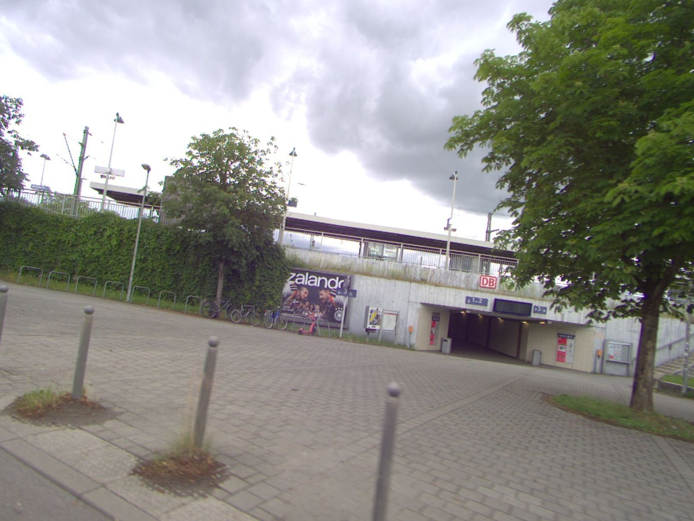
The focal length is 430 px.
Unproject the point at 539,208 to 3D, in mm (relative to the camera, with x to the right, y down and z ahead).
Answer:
(4605, -1201, 10543)

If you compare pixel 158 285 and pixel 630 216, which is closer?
pixel 630 216

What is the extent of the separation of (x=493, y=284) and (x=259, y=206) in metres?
14.8

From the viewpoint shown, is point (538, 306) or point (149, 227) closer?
point (149, 227)

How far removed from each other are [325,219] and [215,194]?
60.8 feet

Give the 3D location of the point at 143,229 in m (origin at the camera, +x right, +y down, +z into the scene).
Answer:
(-10.76, -1.55, 22.14)

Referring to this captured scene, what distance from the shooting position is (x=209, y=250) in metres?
22.5

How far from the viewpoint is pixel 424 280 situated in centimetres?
2537

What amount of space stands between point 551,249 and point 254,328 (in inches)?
454

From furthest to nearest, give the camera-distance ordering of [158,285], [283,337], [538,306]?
[538,306] > [158,285] > [283,337]

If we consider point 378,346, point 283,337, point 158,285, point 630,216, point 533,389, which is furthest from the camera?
point 158,285

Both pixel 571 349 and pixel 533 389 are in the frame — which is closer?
pixel 533 389

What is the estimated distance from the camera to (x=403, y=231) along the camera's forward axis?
37494mm

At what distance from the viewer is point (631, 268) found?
32.5 ft

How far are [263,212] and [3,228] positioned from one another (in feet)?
46.2

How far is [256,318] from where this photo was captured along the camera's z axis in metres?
19.2

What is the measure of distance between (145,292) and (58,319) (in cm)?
1364

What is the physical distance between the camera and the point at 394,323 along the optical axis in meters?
22.5

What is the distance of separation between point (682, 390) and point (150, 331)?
1847 cm

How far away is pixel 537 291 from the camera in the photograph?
85.5 ft

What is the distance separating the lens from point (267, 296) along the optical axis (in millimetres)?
22416

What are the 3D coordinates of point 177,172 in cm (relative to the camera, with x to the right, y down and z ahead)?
(-774, -388, 1929)

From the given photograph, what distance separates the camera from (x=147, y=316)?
1334 centimetres
